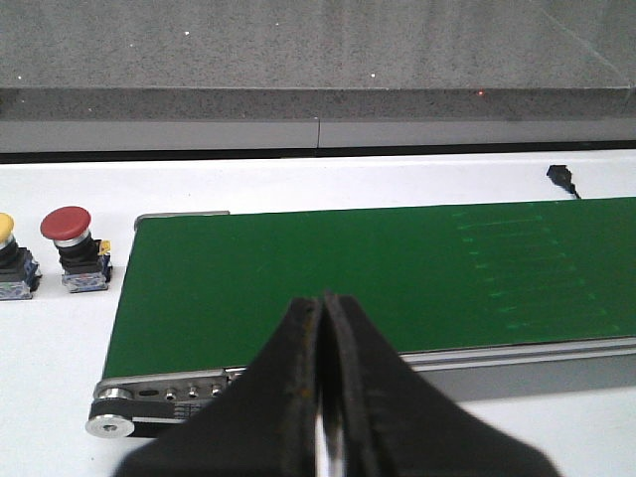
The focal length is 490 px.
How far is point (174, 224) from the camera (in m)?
0.413
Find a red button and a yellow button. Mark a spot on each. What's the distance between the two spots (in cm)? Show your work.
Red button: at (67, 223), depth ≈ 40.1 cm
Yellow button: at (5, 219), depth ≈ 40.3 cm
Difference across the image ≈ 5.1 cm
Depth difference = 40.3 - 40.1 = 0.2 cm
Total distance = sqrt(difference across the image^2 + depth difference^2) = sqrt(5.1^2 + 0.2^2) = 5.1 cm
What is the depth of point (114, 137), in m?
0.577
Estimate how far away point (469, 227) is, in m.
0.425
